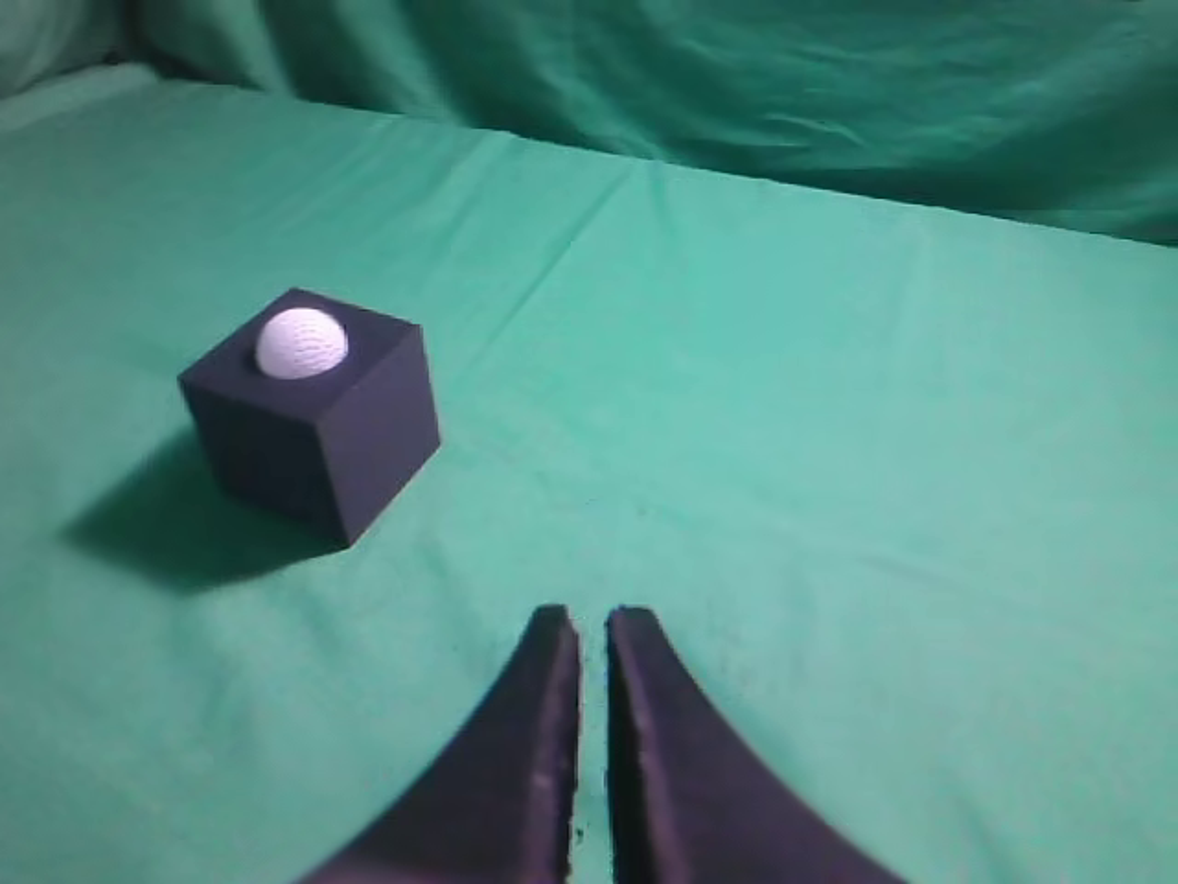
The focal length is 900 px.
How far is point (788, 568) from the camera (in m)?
0.43
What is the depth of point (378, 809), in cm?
34.9
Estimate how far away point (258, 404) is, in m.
0.40
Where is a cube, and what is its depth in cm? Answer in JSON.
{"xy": [317, 418], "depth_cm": 39.4}
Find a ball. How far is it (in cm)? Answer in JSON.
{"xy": [300, 343], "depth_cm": 41.7}
